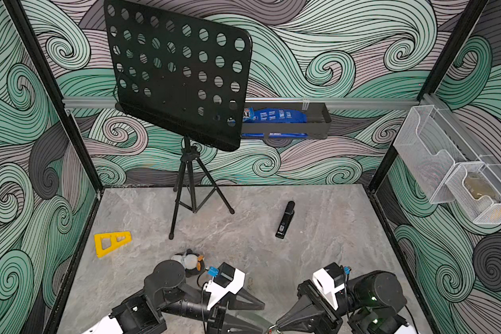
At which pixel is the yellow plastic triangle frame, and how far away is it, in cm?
(107, 243), 103.7 cm
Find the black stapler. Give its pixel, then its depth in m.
(289, 210), 1.086 m
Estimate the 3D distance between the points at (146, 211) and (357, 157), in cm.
87.3
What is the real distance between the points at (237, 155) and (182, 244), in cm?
41.9
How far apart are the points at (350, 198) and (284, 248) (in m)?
0.384
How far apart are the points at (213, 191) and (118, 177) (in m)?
0.465
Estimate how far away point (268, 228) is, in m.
1.101
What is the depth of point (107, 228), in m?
1.095
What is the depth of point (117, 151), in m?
1.158
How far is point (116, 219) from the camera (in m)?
1.116
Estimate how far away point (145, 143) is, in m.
1.120
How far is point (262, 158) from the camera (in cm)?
117.5
